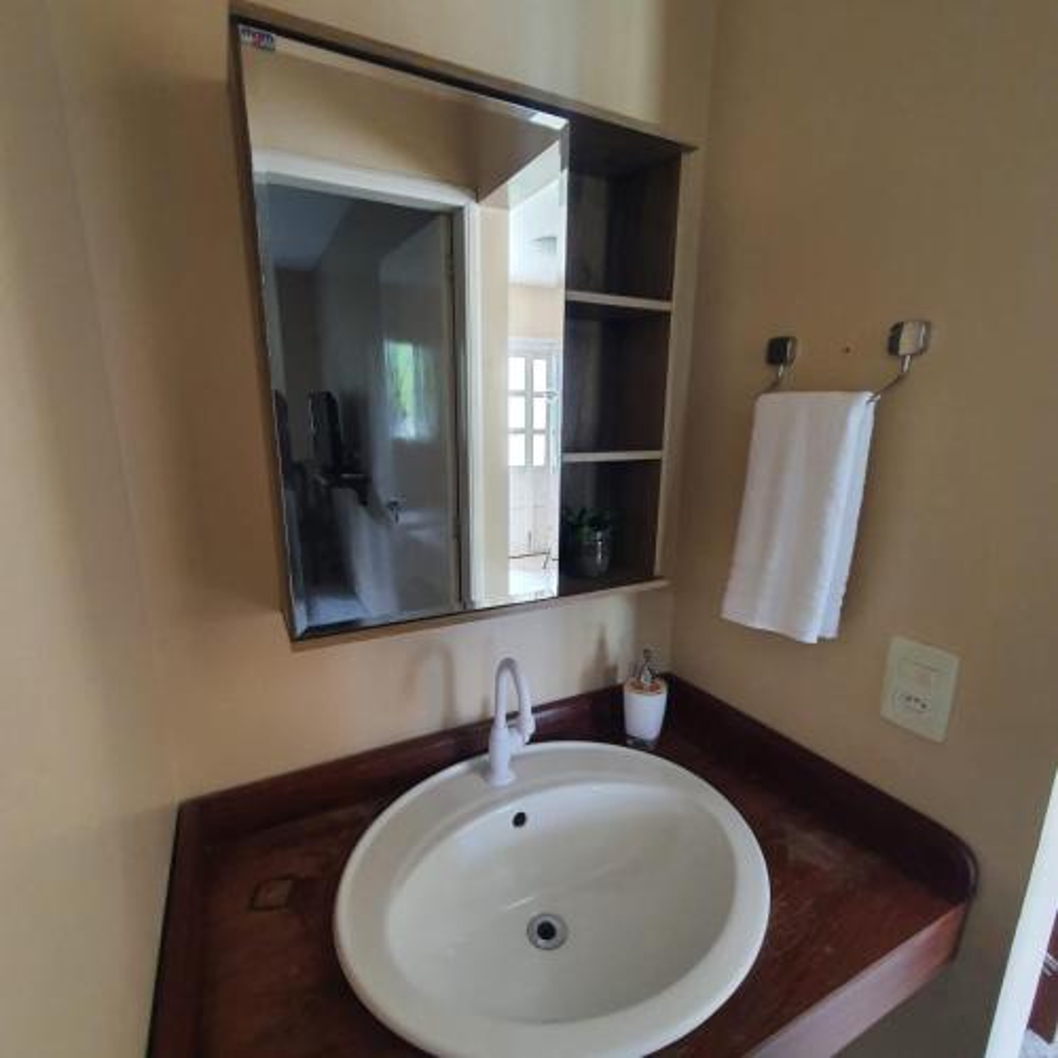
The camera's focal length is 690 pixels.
[request] Straight-line distance, the wooden shelf unit at (618, 341) to the wall-mounted mirror at (407, 335)? Tell me briefly.
[reply] It comes to 13.6 in.
[request] What depth would a depth sensor at the camera report for the outlet cover plate at (919, 688)? Tell me briefly.
[reply] Looks like 31.4 in.
[request] By how much does the camera's distance to the soap dispenser at (644, 703) exceed its distance to the wall-mounted mirror at (407, 335)? Tell me briefly.
[reply] By about 7.7 in.
[request] How far apart are the white hanging towel at (800, 513) and the soap dispenser at (644, 703) in real space, point to point? Tell me briefly.
[reply] ~14.3 in
[request] Distance of the white hanging towel at (800, 513) from the lens? Tell me briefly.
[reply] 33.0 in or so.
[request] point (980, 451) vs point (688, 53), which is further away
Tell me briefly.
[reply] It would be point (688, 53).
[request] Out of point (544, 250) and the wooden shelf unit at (618, 341), which one is the farther away? Tell me briefly.
[reply] Probably the wooden shelf unit at (618, 341).
